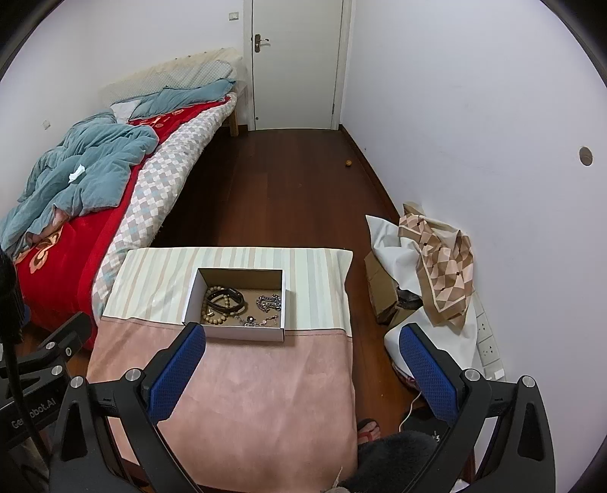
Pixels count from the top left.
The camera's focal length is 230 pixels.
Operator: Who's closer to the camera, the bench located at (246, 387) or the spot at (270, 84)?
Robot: The bench located at (246, 387)
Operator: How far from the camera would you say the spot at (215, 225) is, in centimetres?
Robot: 124.7 centimetres
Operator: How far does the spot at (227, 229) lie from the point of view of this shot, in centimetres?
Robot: 122.9 centimetres
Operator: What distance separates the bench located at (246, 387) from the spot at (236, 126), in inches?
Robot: 89.8 inches
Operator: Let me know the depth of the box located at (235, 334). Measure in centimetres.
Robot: 39.4 centimetres
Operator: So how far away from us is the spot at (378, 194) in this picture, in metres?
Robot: 1.496 metres
